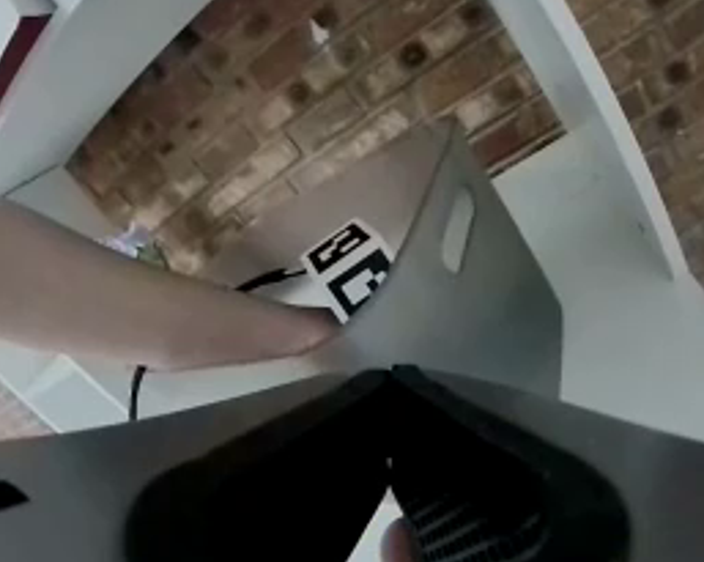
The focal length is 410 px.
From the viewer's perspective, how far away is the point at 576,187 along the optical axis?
0.46m

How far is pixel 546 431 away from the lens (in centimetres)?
7.7

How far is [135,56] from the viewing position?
0.45 m

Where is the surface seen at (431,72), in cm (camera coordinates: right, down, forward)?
(10.9, -28.4, 51.4)

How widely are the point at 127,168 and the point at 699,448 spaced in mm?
830

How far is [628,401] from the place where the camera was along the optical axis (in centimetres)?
29.7

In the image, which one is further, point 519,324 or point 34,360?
point 34,360

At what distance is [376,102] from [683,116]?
0.48 meters

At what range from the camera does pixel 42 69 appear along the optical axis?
0.31m

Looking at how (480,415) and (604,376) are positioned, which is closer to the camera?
(480,415)

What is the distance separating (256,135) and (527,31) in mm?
442

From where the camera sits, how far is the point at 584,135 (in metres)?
0.37

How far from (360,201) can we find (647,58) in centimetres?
45.9

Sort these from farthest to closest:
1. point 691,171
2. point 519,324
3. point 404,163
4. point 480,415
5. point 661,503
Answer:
point 691,171, point 404,163, point 519,324, point 480,415, point 661,503

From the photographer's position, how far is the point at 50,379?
63.6 cm

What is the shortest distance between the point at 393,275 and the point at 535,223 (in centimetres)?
35.7

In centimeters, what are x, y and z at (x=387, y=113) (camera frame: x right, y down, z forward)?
(5.0, -23.9, 56.2)

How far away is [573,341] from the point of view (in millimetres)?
362

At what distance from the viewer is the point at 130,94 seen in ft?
2.00

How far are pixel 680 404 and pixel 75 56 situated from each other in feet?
2.01

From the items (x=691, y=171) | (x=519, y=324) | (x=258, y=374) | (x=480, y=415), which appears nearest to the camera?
(x=480, y=415)

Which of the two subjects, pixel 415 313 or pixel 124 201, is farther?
pixel 124 201

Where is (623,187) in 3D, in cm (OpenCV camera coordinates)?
(25.4, -7.6, 33.6)
